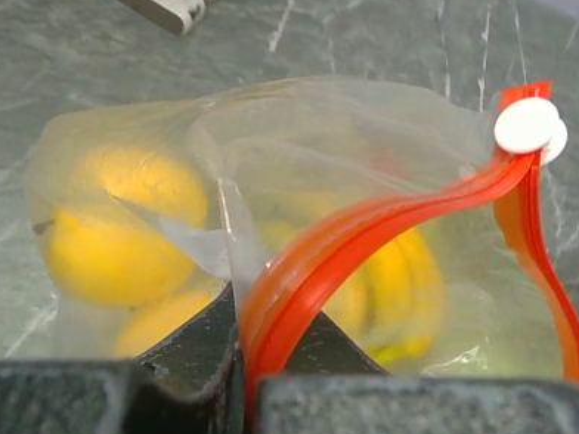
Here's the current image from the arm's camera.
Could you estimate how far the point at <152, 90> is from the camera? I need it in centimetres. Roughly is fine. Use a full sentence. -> Looking through the camera, the point at <152, 90> is about 51 cm away.
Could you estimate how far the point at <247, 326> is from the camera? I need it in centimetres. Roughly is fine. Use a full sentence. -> Looking through the camera, the point at <247, 326> is about 10 cm away.
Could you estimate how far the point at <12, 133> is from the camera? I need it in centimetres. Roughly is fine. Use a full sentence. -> Looking through the camera, the point at <12, 133> is about 46 cm away.
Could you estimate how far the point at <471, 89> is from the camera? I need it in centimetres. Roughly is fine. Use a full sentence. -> Looking through the camera, the point at <471, 89> is about 61 cm away.
